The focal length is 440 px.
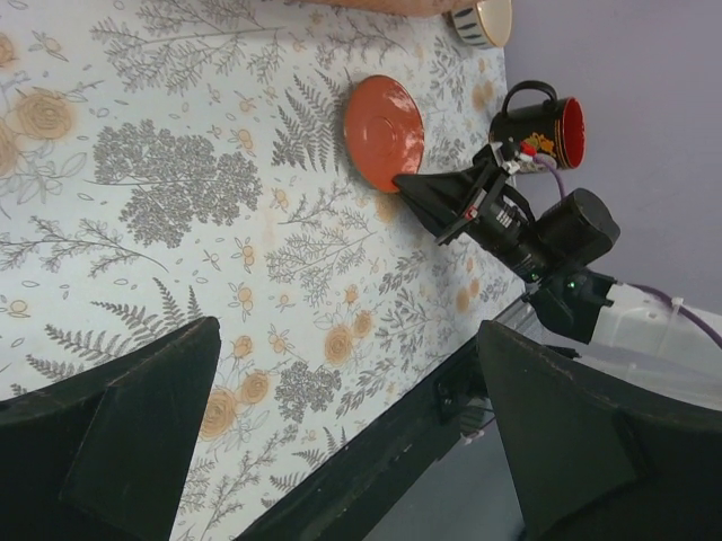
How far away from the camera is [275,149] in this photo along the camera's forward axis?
0.390 m

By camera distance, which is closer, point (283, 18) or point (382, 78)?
point (283, 18)

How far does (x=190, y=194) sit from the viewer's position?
333mm

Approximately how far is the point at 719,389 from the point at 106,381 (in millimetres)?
583

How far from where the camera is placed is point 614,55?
2.176 feet

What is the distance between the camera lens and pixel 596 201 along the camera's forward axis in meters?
0.464

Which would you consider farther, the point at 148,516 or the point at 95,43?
the point at 95,43

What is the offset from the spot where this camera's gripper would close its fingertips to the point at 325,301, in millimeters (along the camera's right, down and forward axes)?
(-25, 9, 293)

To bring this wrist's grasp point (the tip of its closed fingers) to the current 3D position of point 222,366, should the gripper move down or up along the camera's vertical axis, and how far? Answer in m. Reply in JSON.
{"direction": "down", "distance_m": 0.057}

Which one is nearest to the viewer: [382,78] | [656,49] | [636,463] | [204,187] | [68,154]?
[636,463]

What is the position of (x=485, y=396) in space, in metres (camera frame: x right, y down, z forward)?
(0.201, 0.183, 0.665)

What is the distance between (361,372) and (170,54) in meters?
0.347

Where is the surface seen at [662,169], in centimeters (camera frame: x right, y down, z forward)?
(47.3, -16.0, 66.6)

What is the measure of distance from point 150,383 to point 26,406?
0.089ft

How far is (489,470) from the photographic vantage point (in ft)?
2.427

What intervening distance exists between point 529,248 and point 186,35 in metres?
0.395

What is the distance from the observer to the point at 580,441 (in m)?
0.084

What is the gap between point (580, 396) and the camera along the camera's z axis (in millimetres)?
84

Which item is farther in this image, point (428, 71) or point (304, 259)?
point (428, 71)

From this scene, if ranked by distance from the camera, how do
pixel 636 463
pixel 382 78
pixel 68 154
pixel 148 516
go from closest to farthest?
pixel 636 463 < pixel 148 516 < pixel 68 154 < pixel 382 78

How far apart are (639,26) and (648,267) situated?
0.366 m

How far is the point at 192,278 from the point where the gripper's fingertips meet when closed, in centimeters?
22.4

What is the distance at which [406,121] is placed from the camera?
49.2 centimetres

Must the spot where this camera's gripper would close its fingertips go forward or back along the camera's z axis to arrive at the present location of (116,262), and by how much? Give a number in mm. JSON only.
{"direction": "forward", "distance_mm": 147}

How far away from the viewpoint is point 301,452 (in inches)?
16.77

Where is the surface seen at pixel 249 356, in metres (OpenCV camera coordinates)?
(-0.087, 0.070, 0.378)

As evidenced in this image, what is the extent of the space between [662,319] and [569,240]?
0.400 feet
